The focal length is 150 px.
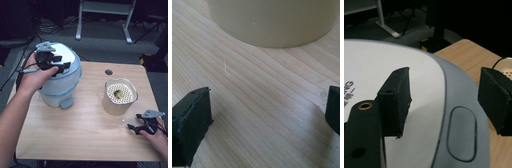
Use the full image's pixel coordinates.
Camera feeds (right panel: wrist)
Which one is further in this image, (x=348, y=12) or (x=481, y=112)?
(x=348, y=12)

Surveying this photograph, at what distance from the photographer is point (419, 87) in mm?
136

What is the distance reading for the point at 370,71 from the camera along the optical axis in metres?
0.145

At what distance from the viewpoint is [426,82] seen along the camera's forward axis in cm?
13.9

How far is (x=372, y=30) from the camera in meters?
2.021

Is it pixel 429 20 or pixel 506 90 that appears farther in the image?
pixel 429 20

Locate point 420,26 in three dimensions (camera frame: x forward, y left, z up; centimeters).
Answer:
(212.0, 10.1, 80.5)

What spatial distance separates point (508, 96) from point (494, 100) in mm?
13

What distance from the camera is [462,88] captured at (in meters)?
0.135

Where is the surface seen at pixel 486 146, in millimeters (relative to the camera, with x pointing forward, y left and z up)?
(105, -41, -44)

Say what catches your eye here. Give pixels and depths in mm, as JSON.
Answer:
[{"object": "rice cooker lid", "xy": [357, 87], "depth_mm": 131}]

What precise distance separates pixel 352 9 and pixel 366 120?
2063mm

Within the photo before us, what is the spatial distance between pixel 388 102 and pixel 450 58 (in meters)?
0.526

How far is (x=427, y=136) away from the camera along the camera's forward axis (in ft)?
0.343

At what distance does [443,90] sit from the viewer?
13.2 centimetres

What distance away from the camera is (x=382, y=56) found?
0.532 feet

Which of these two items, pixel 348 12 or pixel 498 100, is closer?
pixel 498 100

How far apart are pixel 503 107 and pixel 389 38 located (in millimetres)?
1994
